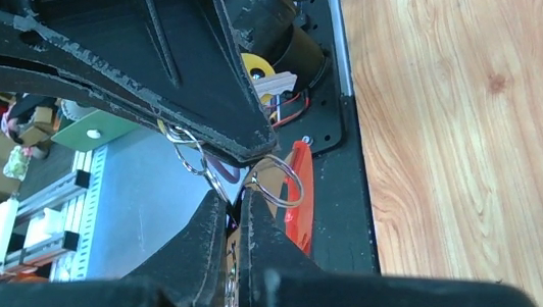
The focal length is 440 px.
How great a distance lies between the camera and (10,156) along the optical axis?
3.597 metres

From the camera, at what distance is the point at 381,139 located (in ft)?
1.290

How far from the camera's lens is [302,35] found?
425mm

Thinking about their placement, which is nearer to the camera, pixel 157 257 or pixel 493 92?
pixel 157 257

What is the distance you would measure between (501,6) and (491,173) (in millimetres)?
141

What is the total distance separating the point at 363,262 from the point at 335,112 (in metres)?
0.142

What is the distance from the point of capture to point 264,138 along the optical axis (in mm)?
143

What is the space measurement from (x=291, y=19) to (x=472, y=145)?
17.5 cm

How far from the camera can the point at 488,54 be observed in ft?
1.170

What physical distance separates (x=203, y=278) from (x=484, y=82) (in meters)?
0.336

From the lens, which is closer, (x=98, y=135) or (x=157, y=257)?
(x=157, y=257)

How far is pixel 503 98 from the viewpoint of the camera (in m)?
0.337

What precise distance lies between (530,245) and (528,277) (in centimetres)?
2.1

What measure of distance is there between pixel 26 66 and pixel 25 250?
76.9 centimetres

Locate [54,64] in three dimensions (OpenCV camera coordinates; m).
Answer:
(-0.070, -0.028, 0.134)

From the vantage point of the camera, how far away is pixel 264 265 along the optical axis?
0.083m

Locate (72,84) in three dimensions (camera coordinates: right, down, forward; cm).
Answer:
(-6.9, -2.4, 14.5)

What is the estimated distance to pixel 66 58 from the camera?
13.0 cm

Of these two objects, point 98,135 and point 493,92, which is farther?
point 98,135

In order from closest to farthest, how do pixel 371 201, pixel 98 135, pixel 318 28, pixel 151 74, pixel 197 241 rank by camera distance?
pixel 197 241
pixel 151 74
pixel 371 201
pixel 318 28
pixel 98 135

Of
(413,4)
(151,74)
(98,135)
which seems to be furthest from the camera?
(98,135)

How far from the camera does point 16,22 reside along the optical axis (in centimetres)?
12.1

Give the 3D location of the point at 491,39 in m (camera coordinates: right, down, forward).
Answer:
(0.173, -0.091, 0.360)
